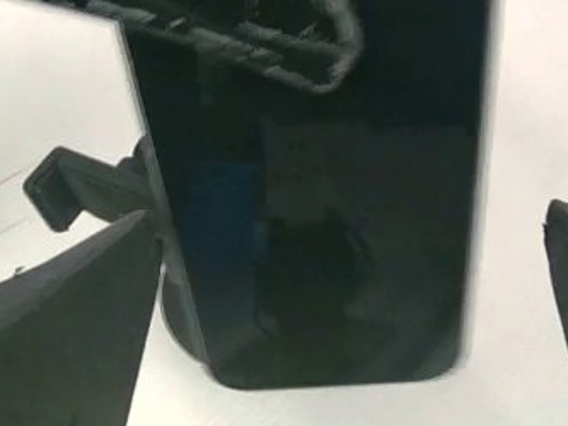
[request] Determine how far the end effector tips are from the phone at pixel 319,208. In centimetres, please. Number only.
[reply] 0.8
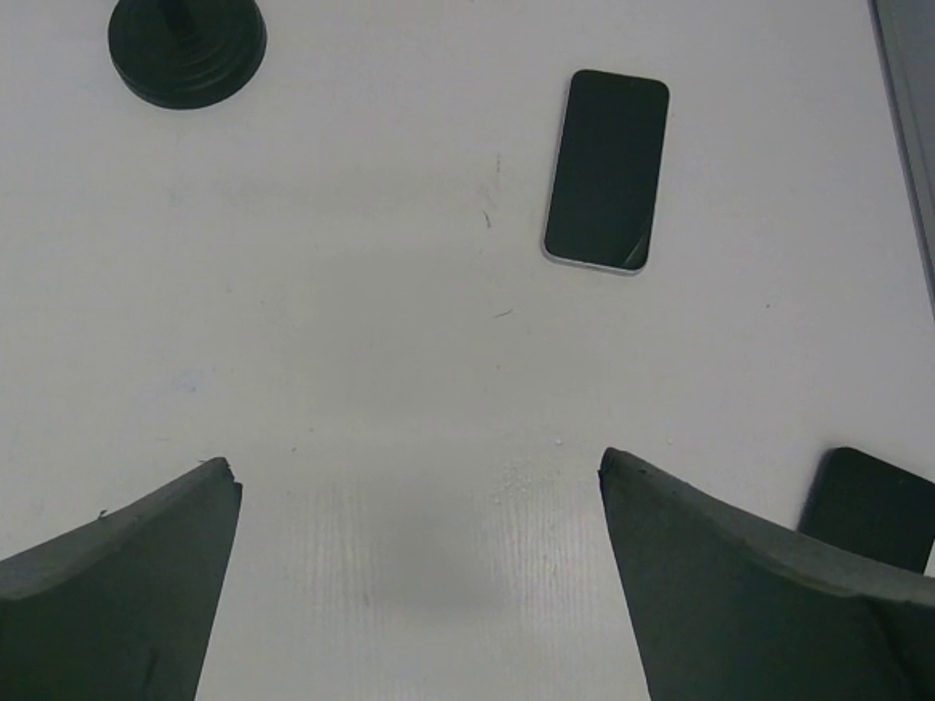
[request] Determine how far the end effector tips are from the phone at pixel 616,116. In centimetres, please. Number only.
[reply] 37.9
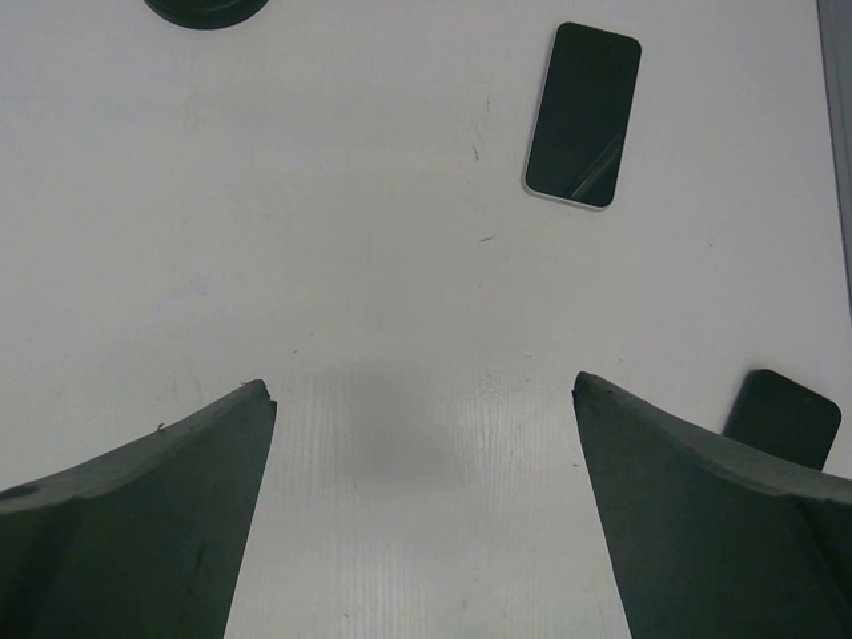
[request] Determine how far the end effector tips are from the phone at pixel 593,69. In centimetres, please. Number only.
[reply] 36.1
